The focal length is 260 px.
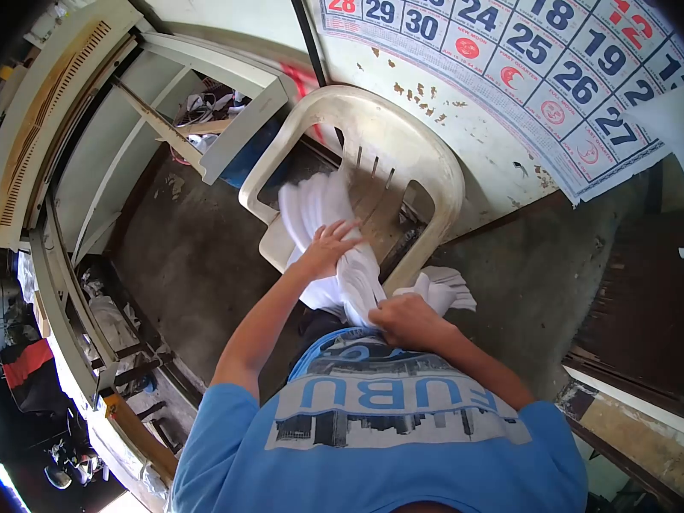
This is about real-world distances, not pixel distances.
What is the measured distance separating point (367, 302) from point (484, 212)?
48.5 cm

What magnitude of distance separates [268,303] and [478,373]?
0.336 metres

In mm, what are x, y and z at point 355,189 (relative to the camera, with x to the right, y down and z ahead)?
(47, -238, 917)

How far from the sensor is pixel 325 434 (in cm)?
18.5

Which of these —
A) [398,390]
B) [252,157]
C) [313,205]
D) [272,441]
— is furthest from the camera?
[252,157]

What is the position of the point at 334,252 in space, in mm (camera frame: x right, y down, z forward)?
(-15, -7, 513)

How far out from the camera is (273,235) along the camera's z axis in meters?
0.908

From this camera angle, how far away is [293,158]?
141.0cm

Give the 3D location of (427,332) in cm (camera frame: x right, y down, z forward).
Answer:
(11.6, 10.2, 33.3)

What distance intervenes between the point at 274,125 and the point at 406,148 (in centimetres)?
58.8

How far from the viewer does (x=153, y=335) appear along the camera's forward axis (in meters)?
1.385

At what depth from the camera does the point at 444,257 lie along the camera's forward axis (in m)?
1.258

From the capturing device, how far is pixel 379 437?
184 mm

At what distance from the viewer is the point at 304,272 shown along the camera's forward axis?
17.90 inches

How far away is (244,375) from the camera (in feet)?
1.045

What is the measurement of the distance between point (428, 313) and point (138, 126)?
1076 mm

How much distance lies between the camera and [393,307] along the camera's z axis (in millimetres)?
363

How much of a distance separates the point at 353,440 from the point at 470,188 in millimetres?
651

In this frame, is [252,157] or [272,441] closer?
[272,441]

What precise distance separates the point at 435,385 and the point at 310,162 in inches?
51.76

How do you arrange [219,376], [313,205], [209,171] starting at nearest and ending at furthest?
[219,376]
[209,171]
[313,205]

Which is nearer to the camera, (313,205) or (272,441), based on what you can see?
(272,441)

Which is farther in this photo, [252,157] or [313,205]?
[252,157]
